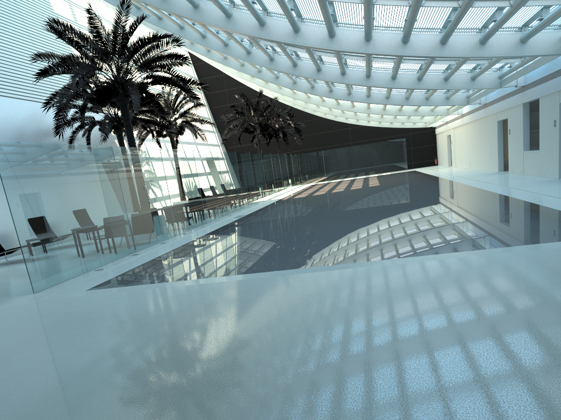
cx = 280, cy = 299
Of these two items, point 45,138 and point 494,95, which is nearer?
point 45,138

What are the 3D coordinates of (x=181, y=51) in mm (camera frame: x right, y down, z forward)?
(-8458, -21167, 40852)

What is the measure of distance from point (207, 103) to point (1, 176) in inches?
1535

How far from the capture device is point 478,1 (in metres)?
9.39

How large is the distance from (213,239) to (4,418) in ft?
31.8

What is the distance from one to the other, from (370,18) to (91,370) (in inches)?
393

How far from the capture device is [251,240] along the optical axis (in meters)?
11.6

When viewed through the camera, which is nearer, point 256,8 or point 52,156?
point 52,156

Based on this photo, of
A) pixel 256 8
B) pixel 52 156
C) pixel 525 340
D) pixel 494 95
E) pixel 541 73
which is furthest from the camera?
pixel 494 95

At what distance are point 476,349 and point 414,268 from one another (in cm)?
286

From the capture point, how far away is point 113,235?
11.3 meters

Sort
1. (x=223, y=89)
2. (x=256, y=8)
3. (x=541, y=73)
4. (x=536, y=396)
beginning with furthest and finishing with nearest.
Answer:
(x=223, y=89), (x=541, y=73), (x=256, y=8), (x=536, y=396)

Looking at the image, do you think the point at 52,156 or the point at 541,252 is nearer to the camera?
the point at 541,252

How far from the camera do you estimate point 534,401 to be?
2774mm

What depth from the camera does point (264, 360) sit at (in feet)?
13.0

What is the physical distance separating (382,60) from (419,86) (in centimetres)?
330

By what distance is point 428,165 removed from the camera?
41.9m

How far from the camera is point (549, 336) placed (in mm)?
3617

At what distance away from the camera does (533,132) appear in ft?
63.8

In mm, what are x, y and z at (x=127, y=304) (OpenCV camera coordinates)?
(-2150, 79, 6706)

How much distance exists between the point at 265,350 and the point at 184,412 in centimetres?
111

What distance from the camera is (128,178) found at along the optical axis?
12266mm

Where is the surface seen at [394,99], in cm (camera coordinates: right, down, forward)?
(570, -996, 2382)
